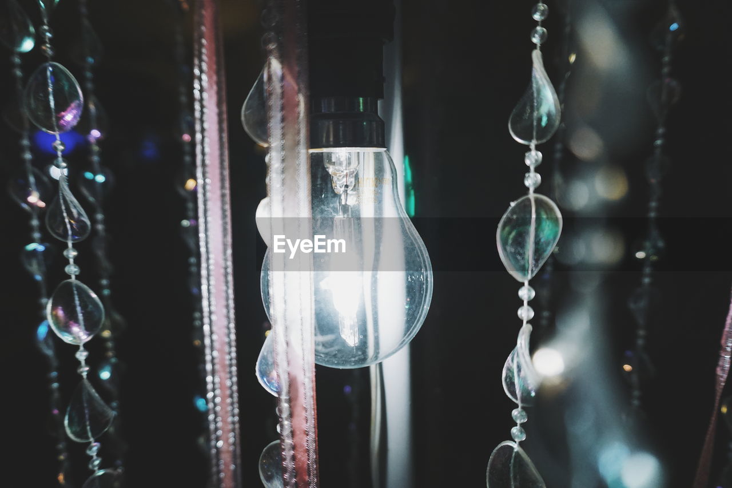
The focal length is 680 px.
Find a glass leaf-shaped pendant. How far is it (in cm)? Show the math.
Position in the image: (536, 107)
Endpoints: (530, 143), (540, 51)
Size in pixels = sqrt((540 - 530)^2 + (143 - 51)^2) = 93 px
Actual size ≈ 3.1 cm
Distance from the camera = focal length * actual size / size in pixels = 680 * 3.1 / 93 = 22.7 cm
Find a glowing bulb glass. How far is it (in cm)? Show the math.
Position in the image: (358, 260)
Endpoints: (345, 148), (372, 363)
Size in pixels = sqrt((372 - 345)^2 + (363 - 148)^2) = 217 px
Actual size ≈ 7.9 cm
Distance from the camera = focal length * actual size / size in pixels = 680 * 7.9 / 217 = 24.8 cm
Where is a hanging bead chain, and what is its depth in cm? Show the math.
Position in the image: (39, 260)
Endpoints: (21, 11), (62, 483)
Size in pixels = sqrt((62 - 21)^2 + (483 - 11)^2) = 474 px
Actual size ≈ 18.9 cm
Distance from the camera = focal length * actual size / size in pixels = 680 * 18.9 / 474 = 27.1 cm
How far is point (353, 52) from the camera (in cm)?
23.8
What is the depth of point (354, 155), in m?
0.247
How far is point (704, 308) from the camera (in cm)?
26.4
